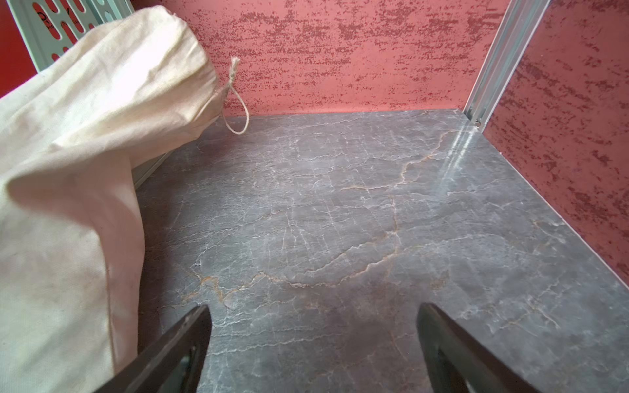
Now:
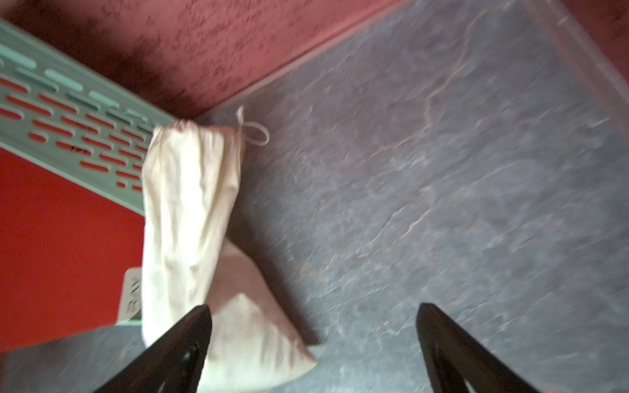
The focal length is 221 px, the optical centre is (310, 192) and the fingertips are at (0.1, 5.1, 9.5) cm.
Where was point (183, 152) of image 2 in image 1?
[157, 31]
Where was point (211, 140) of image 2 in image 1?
[192, 49]
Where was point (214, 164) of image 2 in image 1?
[180, 70]
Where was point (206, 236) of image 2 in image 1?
[111, 129]
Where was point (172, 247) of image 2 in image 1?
[52, 106]
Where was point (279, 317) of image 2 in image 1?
[127, 315]
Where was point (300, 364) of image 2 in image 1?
out of view
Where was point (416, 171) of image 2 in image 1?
[384, 214]
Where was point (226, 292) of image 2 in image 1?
[72, 210]
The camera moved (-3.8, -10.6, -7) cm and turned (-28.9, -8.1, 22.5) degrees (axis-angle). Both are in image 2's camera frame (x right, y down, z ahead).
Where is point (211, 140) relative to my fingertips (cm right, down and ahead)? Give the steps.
Same point in image 1: (192, 49)
Lens distortion: small
Without the rotation = (192, 49) rotated by (28.9, 8.1, -22.5) degrees = (86, -72)
Disparity in y = -72 - 140 = -212 px
Pixels from centre = -72 - 192 = -264 px
Depth = (focal length * move down - pixels from centre * move ahead) / disparity = (221 * (-10.6) - (-264) * (-7)) / (-212) = (-2342.6 - 1848) / (-212) = -4190.6 / (-212) = 19.8 cm
Right of the camera: about -8.9 cm
Down from the camera: about -4.4 cm
Offset = (right, down, depth) - fingertips = (-8.9, -4.4, 19.8) - (0.1, 5.1, 9.5) = (-9.0, -9.5, 10.3) cm
If I closed now, would that point be between the fingertips? no
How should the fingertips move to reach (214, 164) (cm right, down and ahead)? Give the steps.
Same point in image 1: (180, 70)
Lens distortion: small
Without the rotation = (180, 70) rotated by (28.9, 8.1, -22.5) degrees = (99, -25)
Disparity in y = -25 - 164 = -189 px
Pixels from centre = -25 - 192 = -217 px
Depth = (focal length * move down - pixels from centre * move ahead) / disparity = (221 * (-10.6) - (-217) * (-7)) / (-189) = (-2342.6 - 1519) / (-189) = -3861.6 / (-189) = 20.4 cm
Right of the camera: about -8.9 cm
Down from the camera: about -2.4 cm
Offset = (right, down, depth) - fingertips = (-8.9, -2.4, 20.4) - (0.1, 5.1, 9.5) = (-9.0, -7.5, 10.9) cm
If I closed now, would that point be between the fingertips? no
